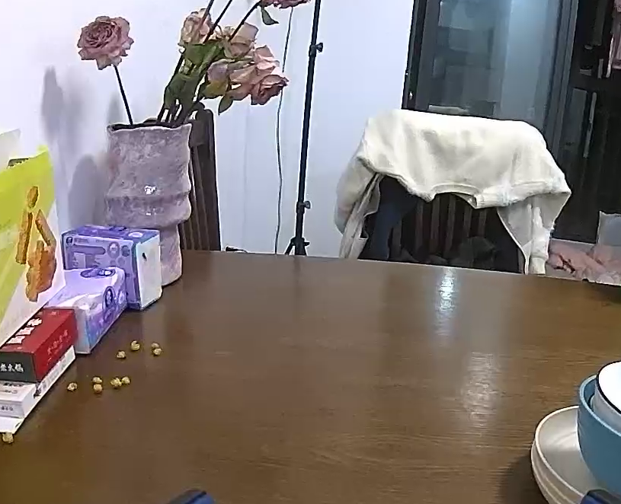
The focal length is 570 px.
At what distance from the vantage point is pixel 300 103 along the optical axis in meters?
2.053

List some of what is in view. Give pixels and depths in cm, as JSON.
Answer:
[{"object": "dark brown wooden tabletop", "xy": [324, 381], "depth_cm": 61.4}]

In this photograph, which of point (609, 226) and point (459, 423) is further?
point (609, 226)

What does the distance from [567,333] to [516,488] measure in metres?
0.399

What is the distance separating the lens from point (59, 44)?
0.716 metres

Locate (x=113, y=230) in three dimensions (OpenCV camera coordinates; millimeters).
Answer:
(-288, -39, 799)

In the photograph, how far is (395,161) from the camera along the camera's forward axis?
5.414 feet

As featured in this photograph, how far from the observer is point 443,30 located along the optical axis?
224.1 cm

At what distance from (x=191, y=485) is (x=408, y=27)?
207.5 cm

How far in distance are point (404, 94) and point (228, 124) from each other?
0.755 metres

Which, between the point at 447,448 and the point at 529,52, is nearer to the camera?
the point at 447,448

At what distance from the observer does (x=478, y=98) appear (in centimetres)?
233.5

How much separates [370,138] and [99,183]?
0.949m

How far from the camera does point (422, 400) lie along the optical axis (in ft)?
1.903

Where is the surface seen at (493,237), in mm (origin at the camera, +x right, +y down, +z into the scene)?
(575, -54, 1751)

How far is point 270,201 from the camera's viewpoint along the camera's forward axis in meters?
2.129

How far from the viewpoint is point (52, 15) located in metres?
0.677

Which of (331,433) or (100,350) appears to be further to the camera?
(100,350)
